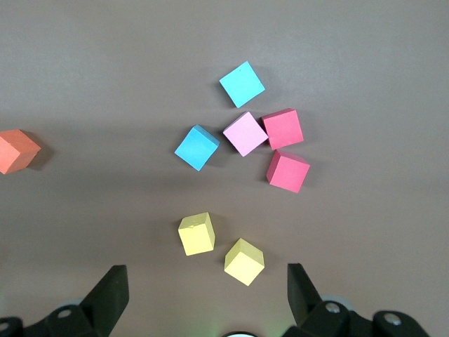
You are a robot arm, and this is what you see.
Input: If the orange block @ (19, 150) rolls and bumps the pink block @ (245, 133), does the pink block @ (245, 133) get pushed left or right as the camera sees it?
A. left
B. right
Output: B.
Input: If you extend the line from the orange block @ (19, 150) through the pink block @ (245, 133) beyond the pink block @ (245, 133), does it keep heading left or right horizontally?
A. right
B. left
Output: A.
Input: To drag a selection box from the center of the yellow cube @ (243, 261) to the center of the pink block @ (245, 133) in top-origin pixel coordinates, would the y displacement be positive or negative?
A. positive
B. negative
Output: B.
